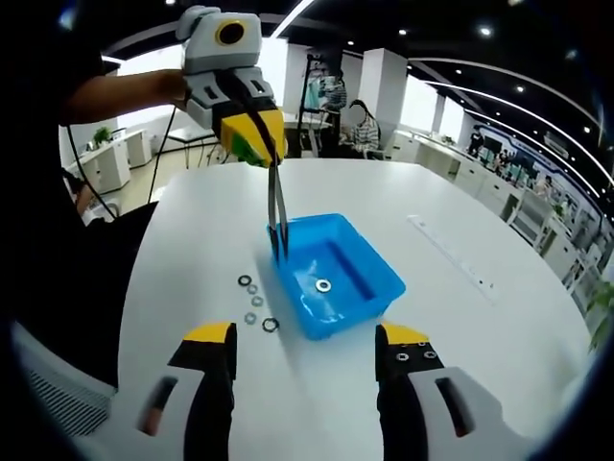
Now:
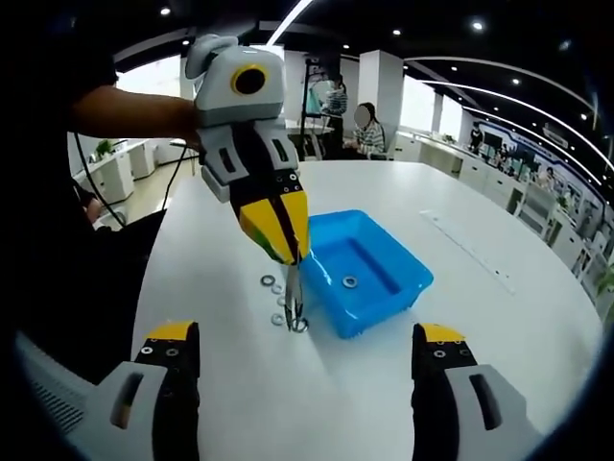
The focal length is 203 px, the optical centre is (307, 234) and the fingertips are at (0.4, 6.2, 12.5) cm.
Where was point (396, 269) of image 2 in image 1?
[371, 275]
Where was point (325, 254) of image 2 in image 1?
[301, 256]
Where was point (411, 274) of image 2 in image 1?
[384, 281]
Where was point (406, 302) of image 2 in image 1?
[378, 309]
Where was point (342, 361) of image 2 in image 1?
[308, 363]
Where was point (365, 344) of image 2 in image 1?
[334, 348]
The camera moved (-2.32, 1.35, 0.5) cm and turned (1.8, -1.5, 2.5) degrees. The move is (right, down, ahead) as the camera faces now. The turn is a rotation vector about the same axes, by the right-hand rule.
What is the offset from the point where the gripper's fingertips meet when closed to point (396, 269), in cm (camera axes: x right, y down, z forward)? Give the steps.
Match in image 1: (371, 275)
Lens distortion: too large to triangulate
Estimated depth ≈ 25.0 cm
Right of the camera ≈ 11.8 cm
Down from the camera ≈ 4.6 cm
From the fingertips = (right, down, depth) − fingertips = (11.8, 4.6, 25.0) − (0.4, 6.2, 12.5) = (11.4, -1.6, 12.5) cm
Between the fingers? no
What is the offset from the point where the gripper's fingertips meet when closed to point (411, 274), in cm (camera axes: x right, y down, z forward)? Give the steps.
Match in image 1: (384, 281)
Lens distortion: too large to triangulate
Estimated depth ≈ 22.7 cm
Right of the camera ≈ 12.9 cm
Down from the camera ≈ 4.9 cm
From the fingertips = (right, down, depth) − fingertips = (12.9, 4.9, 22.7) − (0.4, 6.2, 12.5) = (12.5, -1.3, 10.2) cm
Between the fingers? no
